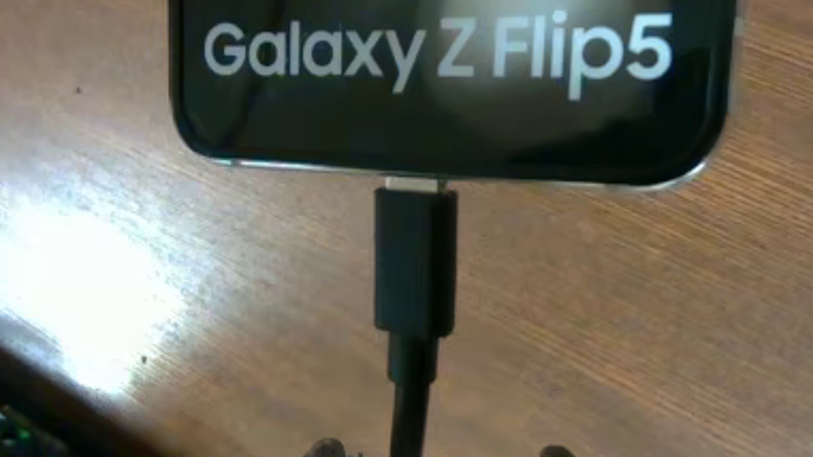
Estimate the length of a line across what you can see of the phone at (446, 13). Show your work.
Physical size ≈ 7.0 cm
Opposite edges: (171, 13), (739, 13)
Apparent size = 739 - 171 = 568 px
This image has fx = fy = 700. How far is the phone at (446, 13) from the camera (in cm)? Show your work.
Distance = focal length × physical size / apparent size = 700 × 7.0 / 568 = 8.6 cm
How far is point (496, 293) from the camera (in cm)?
30.4
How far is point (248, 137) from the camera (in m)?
0.090
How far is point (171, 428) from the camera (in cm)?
35.0
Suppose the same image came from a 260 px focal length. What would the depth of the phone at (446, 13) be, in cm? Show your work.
Distance = focal length × physical size / apparent size = 260 × 7.0 / 568 = 3.2 cm
